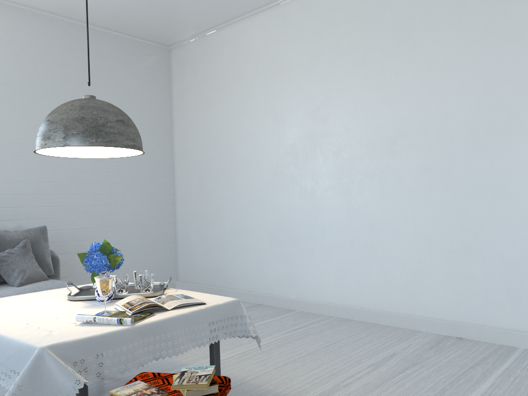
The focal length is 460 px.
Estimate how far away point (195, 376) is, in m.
1.752
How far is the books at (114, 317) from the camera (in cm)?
226.1
